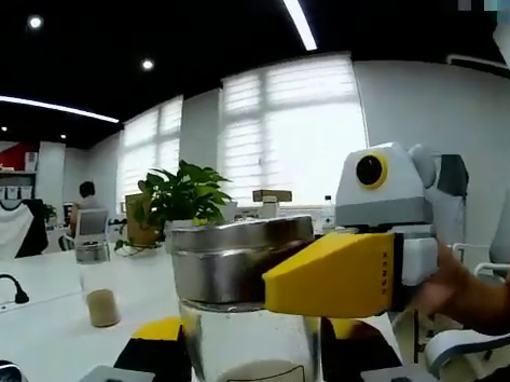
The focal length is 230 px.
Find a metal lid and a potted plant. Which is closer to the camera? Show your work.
Metal lid: pixel (221, 261), depth ≈ 6.9 cm
Potted plant: pixel (190, 194), depth ≈ 79.4 cm
Depths: 6.9 < 79.4
Answer: metal lid
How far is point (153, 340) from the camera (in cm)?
8.1
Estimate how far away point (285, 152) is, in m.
2.338
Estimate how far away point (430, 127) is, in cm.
163.0
